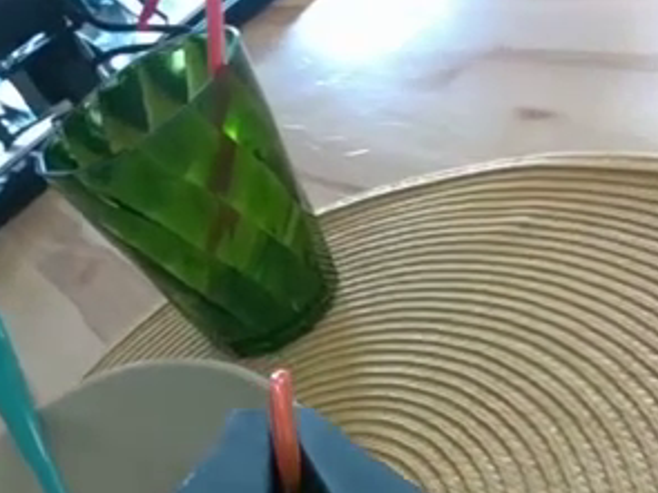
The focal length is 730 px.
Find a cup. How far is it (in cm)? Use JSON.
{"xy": [190, 181], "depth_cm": 24.2}
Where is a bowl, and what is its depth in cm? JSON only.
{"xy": [159, 451], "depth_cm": 24.3}
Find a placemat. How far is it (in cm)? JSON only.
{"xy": [583, 351], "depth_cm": 23.0}
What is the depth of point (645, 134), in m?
0.284
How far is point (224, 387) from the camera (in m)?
0.213
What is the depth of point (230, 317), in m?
0.289
